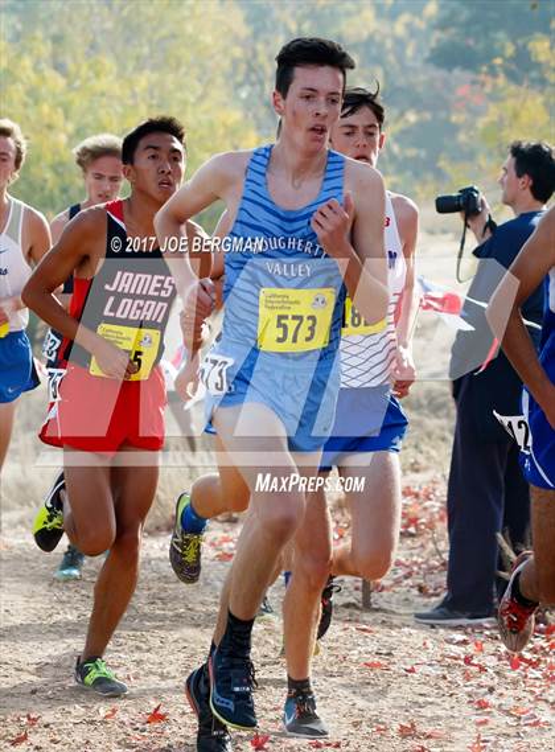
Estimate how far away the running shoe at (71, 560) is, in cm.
1692.2
